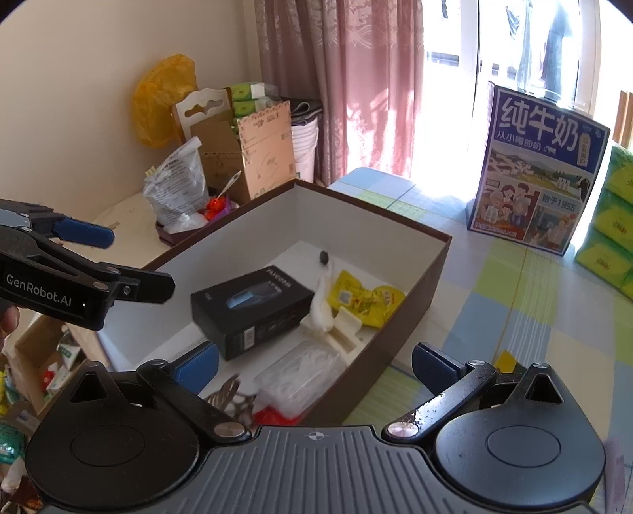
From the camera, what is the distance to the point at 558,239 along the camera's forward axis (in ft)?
1.377

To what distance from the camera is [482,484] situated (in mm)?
36

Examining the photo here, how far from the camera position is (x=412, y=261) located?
0.361 meters

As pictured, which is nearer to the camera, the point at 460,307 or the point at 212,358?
the point at 212,358

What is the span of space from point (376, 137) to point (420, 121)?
0.294m

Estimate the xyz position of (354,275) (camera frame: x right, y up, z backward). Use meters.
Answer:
(0.054, -0.006, -0.430)

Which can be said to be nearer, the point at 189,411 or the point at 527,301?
the point at 189,411

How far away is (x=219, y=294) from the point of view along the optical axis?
32.2 cm

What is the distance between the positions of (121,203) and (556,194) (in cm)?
176.6

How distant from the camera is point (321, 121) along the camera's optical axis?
148.8cm

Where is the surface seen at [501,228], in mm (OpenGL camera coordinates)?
(344, 80, -469)

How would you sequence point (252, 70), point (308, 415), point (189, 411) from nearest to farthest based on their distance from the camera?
point (189, 411)
point (308, 415)
point (252, 70)

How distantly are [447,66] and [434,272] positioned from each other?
4.734 ft

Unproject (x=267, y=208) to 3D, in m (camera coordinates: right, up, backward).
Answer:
(-0.071, 0.089, -0.408)

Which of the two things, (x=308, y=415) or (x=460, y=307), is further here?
(x=460, y=307)

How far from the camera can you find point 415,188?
63.0cm

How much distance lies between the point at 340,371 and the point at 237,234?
0.222 meters

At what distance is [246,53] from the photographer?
1.546m

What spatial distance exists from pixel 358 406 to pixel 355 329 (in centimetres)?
8.7

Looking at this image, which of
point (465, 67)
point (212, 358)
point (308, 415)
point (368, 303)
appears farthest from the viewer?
point (465, 67)

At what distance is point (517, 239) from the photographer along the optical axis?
1.523 ft

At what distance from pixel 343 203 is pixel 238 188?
0.866m

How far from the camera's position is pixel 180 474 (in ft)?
0.132
